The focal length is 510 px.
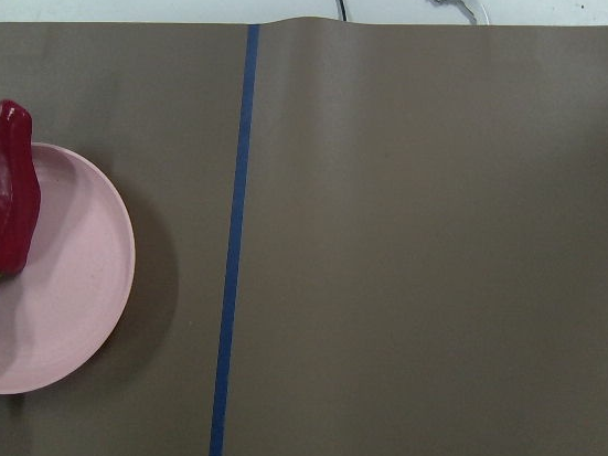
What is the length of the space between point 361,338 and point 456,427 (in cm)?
9.5

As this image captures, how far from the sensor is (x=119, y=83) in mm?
458

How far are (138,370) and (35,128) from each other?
233mm

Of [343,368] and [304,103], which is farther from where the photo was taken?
[304,103]

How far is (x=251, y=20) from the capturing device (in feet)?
1.83

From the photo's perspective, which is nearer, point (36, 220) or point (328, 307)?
point (328, 307)

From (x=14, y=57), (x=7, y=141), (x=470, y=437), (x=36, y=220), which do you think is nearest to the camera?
(x=470, y=437)

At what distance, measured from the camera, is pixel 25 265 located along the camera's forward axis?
1.428 ft

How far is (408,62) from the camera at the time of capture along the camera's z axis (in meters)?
0.43

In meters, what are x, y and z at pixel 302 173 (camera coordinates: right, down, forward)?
(-0.001, -0.045, 0.423)

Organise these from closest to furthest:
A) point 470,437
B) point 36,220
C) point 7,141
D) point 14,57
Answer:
point 470,437
point 7,141
point 36,220
point 14,57

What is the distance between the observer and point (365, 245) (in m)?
0.41

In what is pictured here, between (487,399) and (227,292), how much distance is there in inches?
8.46

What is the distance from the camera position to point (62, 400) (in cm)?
41.9

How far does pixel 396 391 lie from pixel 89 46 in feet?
1.30

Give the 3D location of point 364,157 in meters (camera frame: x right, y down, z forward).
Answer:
(0.050, -0.058, 0.419)

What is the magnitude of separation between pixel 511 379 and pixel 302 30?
1.081 ft

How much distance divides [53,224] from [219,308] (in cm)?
15.9

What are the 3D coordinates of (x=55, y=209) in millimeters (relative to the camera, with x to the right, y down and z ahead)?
(-209, -16, 440)

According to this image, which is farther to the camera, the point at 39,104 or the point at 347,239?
the point at 39,104

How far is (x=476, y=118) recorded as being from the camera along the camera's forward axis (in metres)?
0.41

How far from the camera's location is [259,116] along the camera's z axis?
435mm

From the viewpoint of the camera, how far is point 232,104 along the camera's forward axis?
1.445 feet
